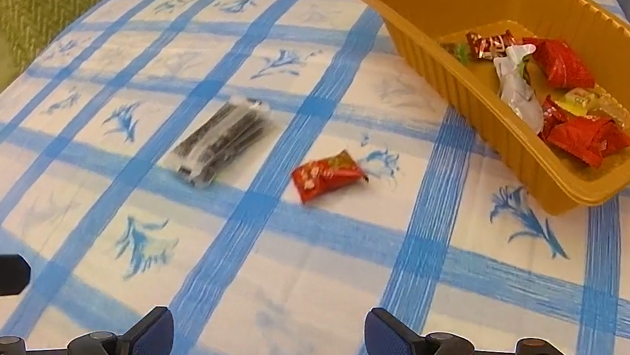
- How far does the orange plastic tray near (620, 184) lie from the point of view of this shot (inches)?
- approx. 6.7 inches
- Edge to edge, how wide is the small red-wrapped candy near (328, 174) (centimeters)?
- approx. 2.3 centimeters
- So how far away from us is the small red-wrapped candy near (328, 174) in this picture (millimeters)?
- approx. 278 millimeters
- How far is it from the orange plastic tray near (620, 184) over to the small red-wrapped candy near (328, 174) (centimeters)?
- approx. 18.5 centimeters
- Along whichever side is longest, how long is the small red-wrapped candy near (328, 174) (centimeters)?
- approx. 4.5 centimeters
